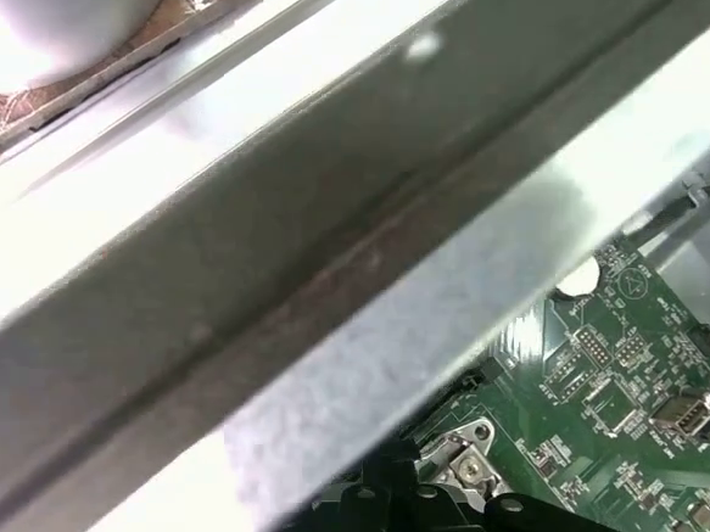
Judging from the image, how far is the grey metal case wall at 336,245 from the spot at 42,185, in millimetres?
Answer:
About 221 millimetres
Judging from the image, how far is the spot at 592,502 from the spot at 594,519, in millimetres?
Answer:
About 6 millimetres
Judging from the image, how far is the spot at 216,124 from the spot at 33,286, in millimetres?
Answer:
About 102 millimetres
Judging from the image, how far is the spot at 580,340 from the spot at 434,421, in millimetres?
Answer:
About 66 millimetres
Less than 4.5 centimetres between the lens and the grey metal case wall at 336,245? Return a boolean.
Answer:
True
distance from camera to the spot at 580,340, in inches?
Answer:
About 7.3 inches
